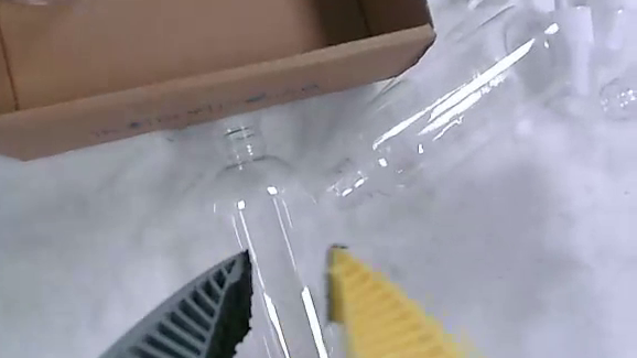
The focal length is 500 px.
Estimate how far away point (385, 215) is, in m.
0.214
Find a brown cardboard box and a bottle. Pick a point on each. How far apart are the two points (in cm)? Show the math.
Brown cardboard box: pixel (212, 14), depth ≈ 21.4 cm
Bottle: pixel (474, 87), depth ≈ 22.6 cm
Gap across the image ≈ 12.1 cm
Depth gap = 22.6 - 21.4 = 1.2 cm
Total distance = √(gap across the image² + depth gap²) = √(12.1² + 1.2²) = 12.2 cm
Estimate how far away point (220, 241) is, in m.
0.204
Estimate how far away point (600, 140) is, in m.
0.232
